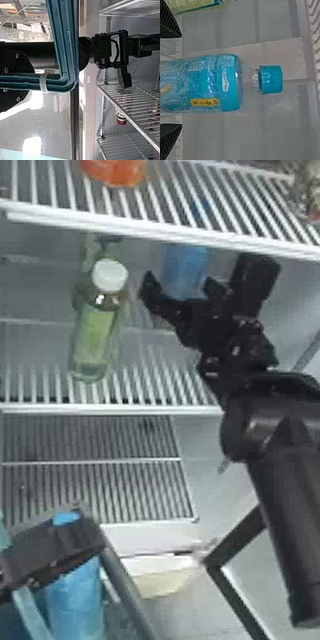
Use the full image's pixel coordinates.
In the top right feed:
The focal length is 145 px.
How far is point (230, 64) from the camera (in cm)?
13.6
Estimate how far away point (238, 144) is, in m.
0.304
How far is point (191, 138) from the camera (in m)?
0.329
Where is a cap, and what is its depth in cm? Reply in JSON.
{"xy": [272, 80], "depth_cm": 14.1}
